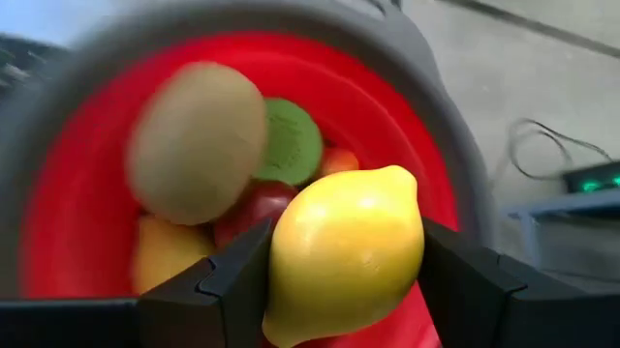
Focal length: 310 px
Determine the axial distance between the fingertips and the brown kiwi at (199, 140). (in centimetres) The fingertips would draw level with the brown kiwi at (199, 140) after a forward move of 2.2 cm.
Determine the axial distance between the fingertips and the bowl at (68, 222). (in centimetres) The fingertips would draw level with the bowl at (68, 222) after a forward move of 0.9 cm.
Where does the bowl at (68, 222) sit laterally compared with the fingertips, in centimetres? The lateral offset of the bowl at (68, 222) from the gripper fingertips is 10.6 cm left.
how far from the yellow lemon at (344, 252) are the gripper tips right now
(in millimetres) From the fingertips, the distance to the yellow lemon at (344, 252) comes to 28 mm.
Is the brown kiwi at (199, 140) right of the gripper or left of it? Measured against the claw, the brown kiwi at (199, 140) lies left.
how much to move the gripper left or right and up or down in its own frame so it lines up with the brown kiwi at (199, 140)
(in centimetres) Aligning the claw with the brown kiwi at (199, 140) in the gripper's own frame takes 5.6 cm left and 2.5 cm up.
